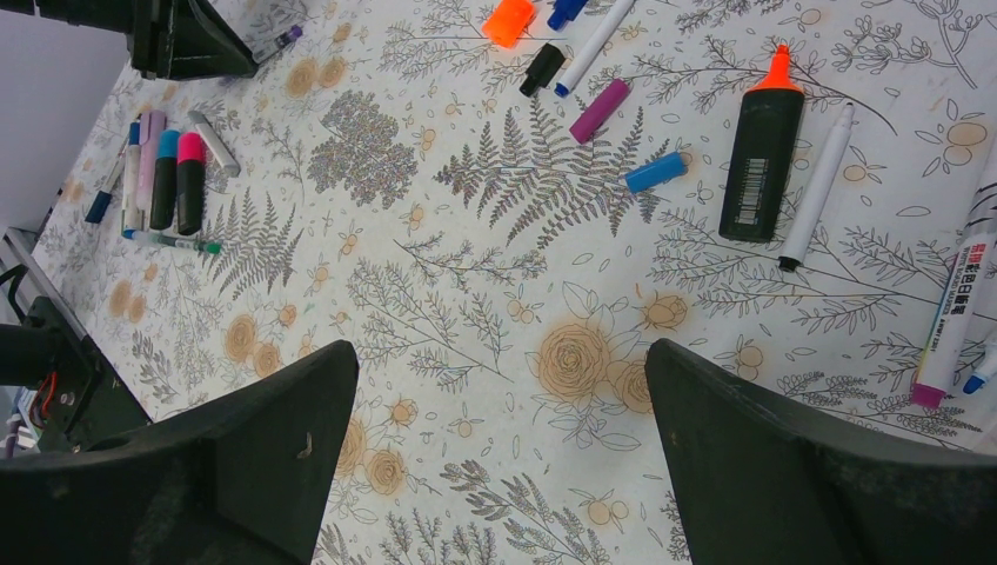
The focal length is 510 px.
How far should the jaws open to grab the orange-tipped highlighter near x=774, y=99?
About 2.6 cm
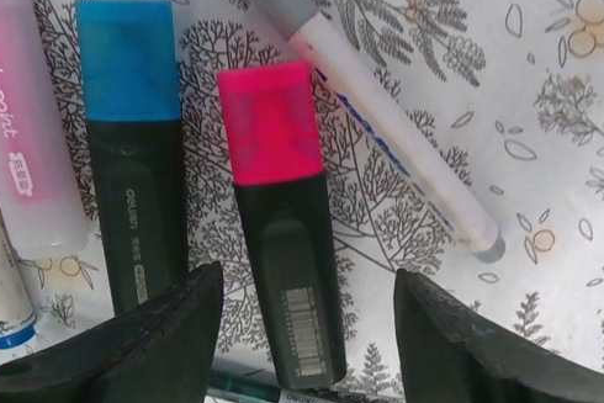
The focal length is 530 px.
How far should the jaws open to grab the pink cap near x=266, y=93?
About 2.5 cm
